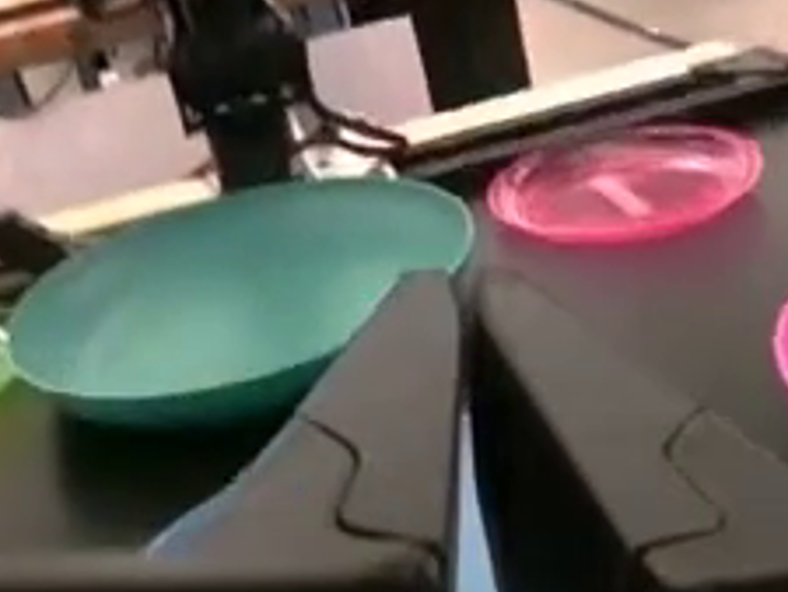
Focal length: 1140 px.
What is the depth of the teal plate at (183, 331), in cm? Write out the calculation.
Actual size ~ 24.0 cm
Edges: (21, 376), (472, 234)
Apparent size = sqrt((472 - 21)**2 + (376 - 234)**2) = 473 px
Depth = focal length * actual size / apparent size = 1140 * 24.0 / 473 = 57.8 cm
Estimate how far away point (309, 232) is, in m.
0.664
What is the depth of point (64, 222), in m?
0.804
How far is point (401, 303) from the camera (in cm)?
9.7
